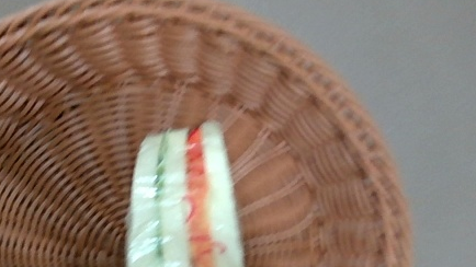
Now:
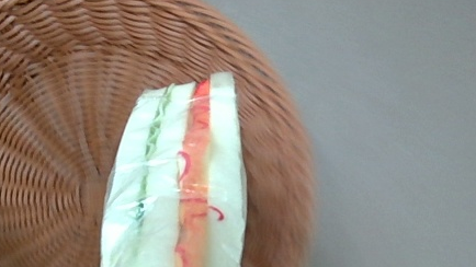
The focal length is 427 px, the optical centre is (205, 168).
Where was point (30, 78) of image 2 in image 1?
[68, 109]
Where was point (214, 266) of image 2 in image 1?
moved
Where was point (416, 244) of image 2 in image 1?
out of view
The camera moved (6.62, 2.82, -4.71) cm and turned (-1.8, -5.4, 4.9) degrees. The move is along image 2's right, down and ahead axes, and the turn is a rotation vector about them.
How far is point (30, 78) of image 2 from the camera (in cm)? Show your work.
Match in image 1: (68, 109)
Lens distortion: small
With the camera's turn undone = (68, 109) rotated by (1.8, 5.4, -4.9) degrees = (106, 107)
Shift in x = 106 - 30 = 76 px
Pixels from centre = 106 - 205 = -99 px
Depth = (focal length * move right - pixels from centre * move ahead) / shift = (427 * 6.62 - (-99) * (-4.71)) / 76 = (2826.74 - 466.29) / 76 = 2360.45 / 76 = 31.1 cm
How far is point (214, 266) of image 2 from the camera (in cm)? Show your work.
Match in image 1: it moved, so can't triangulate
Estimated depth ≈ 12.9 cm
